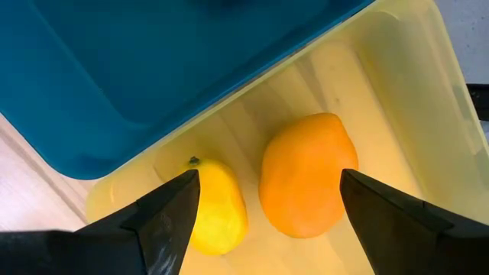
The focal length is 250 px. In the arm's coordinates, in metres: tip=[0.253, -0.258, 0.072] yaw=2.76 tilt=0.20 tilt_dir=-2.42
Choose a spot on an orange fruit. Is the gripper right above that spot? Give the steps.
Orange fruit: pixel (309, 152)
Spot straight below the gripper: (261, 162)
Offset right in the picture ≈ 0.024 m
Offset up in the picture ≈ 0.008 m
Picture right, in the arm's axes = (cos(yaw), sin(yaw)) = (cos(2.76), sin(2.76)) = (-0.928, 0.372)
Picture up, in the arm's axes = (-sin(yaw), cos(yaw)) = (-0.372, -0.928)
Move = offset right * picture right + offset up * picture up = 0.024 * (-0.928, 0.372) + 0.008 * (-0.372, -0.928) = (-0.025, 0.002) m
New position = tip + move = (0.253, -0.258) + (-0.025, 0.002) = (0.228, -0.256) m
Length of the move = sqrt((-0.025)^2 + 0.002^2) = 0.025 m
Lined up (within 0.02 m)? 0.025 >= 0.02, so no
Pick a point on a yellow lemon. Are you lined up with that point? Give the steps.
Yellow lemon: pixel (219, 231)
Spot straight below the gripper: (261, 162)
Offset right in the picture ≈ -0.025 m
Offset up in the picture ≈ -0.043 m
Picture right, in the arm's axes = (cos(yaw), sin(yaw)) = (cos(2.76), sin(2.76)) = (-0.928, 0.372)
Picture up, in the arm's axes = (-sin(yaw), cos(yaw)) = (-0.372, -0.928)
Move = offset right * picture right + offset up * picture up = -0.025 * (-0.928, 0.372) + (-0.043) * (-0.372, -0.928) = (0.039, 0.031) m
New position = tip + move = (0.253, -0.258) + (0.039, 0.031) = (0.292, -0.227) m
Length of the move = sqrt(0.039^2 + 0.031^2) = 0.050 m
Lined up (within 0.02 m)? 0.050 >= 0.02, so no
